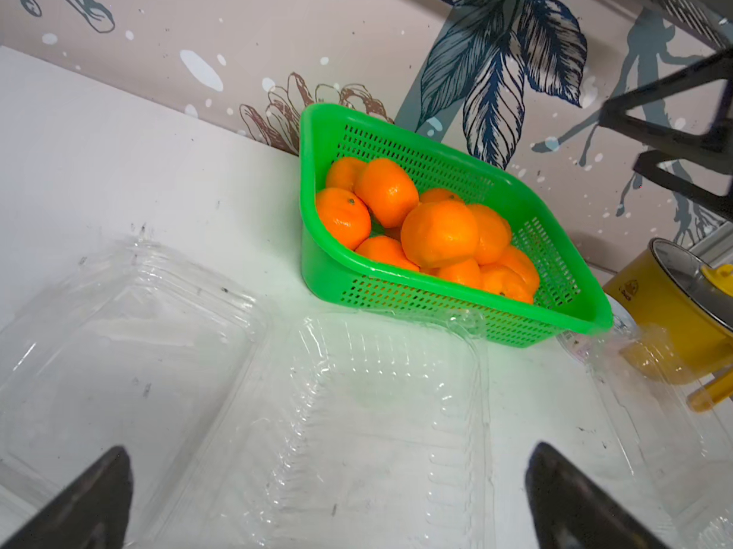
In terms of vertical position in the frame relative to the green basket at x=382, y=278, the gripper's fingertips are further down.
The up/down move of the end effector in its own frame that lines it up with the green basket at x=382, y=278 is 10 centimeters down.
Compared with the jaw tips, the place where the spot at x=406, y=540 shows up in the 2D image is lower.
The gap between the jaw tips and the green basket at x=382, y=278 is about 25 centimeters.
